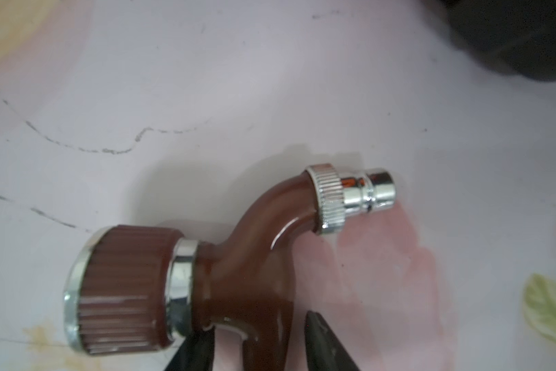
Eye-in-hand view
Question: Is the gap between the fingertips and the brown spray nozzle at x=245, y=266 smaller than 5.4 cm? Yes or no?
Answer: Yes.

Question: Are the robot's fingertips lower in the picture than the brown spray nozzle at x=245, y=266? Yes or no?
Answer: Yes.

